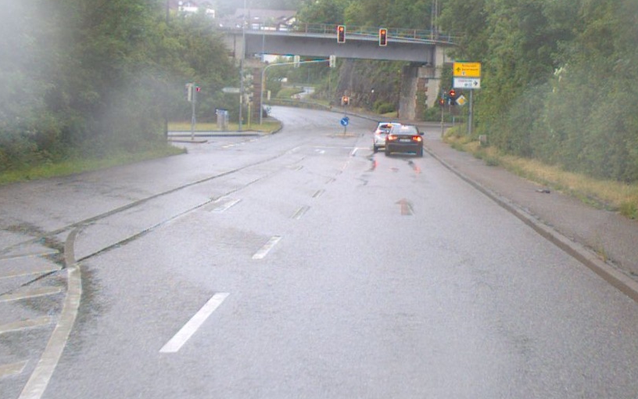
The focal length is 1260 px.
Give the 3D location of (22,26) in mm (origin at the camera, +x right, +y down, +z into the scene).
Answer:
(-8777, -4907, 38064)

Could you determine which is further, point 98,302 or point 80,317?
point 98,302

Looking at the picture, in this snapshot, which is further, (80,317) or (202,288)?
(202,288)

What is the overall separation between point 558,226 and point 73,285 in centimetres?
822

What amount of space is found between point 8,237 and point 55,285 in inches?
190

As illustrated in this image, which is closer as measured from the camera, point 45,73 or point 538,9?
point 45,73

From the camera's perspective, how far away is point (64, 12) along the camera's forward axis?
140ft

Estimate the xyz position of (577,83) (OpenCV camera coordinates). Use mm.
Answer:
(7264, -3111, 35010)

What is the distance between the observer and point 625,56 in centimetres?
3331

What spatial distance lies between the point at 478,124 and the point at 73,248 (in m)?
63.0

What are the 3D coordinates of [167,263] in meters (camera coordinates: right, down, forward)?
(-1.57, 0.63, 13.47)

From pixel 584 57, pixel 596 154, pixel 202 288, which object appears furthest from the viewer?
pixel 584 57

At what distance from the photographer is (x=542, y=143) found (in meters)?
45.4

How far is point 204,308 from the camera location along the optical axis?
33.9 ft

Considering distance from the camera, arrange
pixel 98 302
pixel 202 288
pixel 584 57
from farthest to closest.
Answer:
1. pixel 584 57
2. pixel 202 288
3. pixel 98 302

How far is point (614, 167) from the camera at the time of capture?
101ft

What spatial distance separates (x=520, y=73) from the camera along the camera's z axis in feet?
167

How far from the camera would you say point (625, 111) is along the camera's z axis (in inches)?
1143

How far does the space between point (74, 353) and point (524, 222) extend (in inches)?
473

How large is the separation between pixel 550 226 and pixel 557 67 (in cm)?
2456

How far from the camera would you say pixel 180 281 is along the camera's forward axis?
476 inches

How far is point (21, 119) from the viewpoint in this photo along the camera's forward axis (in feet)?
111

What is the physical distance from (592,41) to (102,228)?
2220 centimetres
